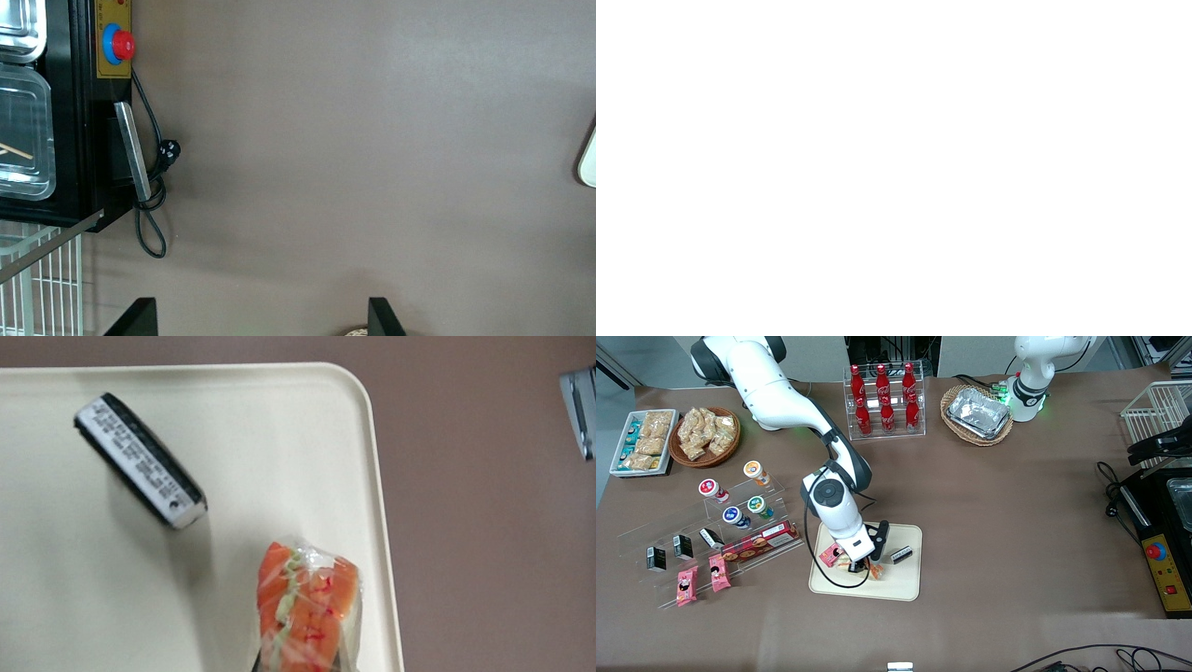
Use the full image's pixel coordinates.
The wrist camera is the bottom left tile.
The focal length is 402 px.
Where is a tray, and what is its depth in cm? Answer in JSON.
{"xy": [54, 619], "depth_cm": 24.1}
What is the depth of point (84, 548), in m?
0.25
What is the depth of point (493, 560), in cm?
32.0
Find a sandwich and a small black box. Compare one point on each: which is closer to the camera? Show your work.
Sandwich: at (303, 635), depth: about 14.1 cm
Small black box: at (140, 463), depth: about 20.5 cm
Comparison: 14.1 < 20.5
Closer to the camera: sandwich
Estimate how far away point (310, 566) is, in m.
0.18
